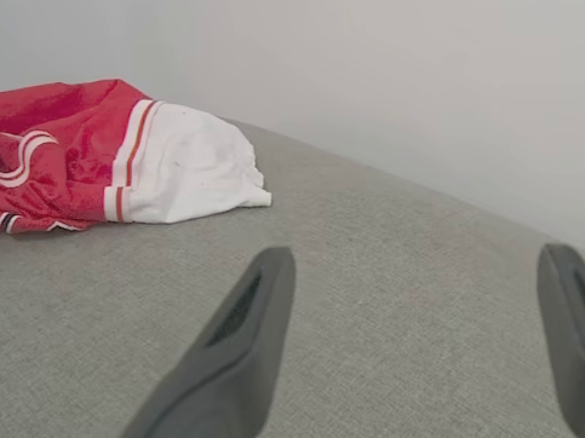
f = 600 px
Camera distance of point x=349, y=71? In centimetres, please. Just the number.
70.4
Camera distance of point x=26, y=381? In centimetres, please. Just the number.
34.1
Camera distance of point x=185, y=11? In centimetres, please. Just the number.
87.3
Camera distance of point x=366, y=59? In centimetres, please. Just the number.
68.1
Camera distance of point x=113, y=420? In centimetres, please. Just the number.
31.5
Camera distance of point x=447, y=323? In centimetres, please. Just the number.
35.6
